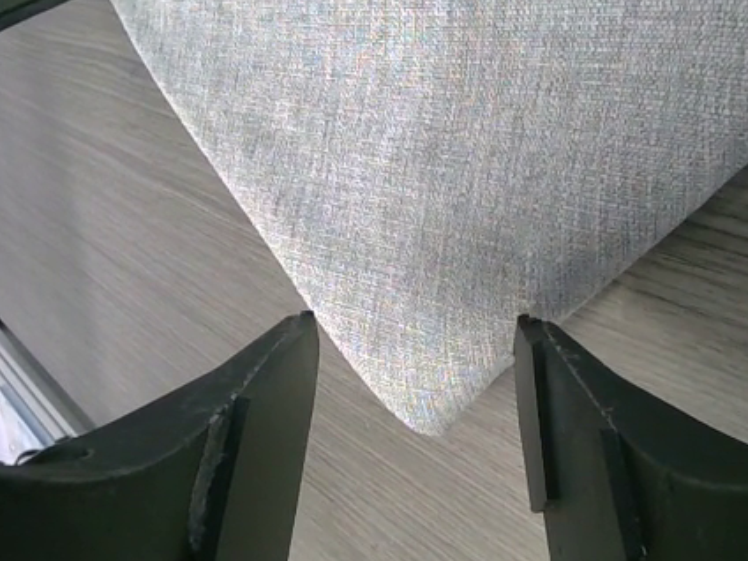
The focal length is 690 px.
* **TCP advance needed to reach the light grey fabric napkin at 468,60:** 0.05 m
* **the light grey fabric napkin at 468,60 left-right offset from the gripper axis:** 0.01 m to the right
